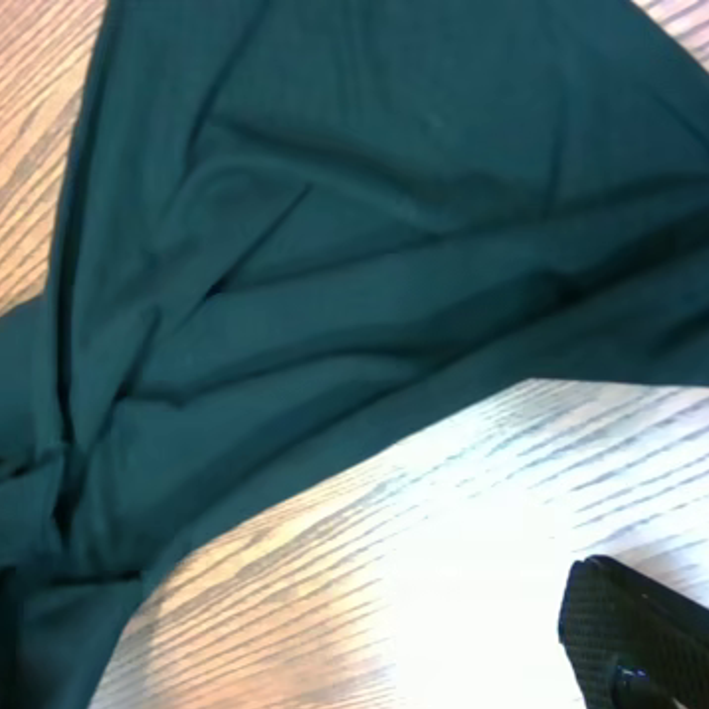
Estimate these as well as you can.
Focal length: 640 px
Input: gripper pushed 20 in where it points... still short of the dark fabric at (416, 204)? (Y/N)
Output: N
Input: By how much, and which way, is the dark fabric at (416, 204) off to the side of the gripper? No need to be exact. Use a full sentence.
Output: Measured left/right from the fingertips, the dark fabric at (416, 204) sits 7 cm to the right.
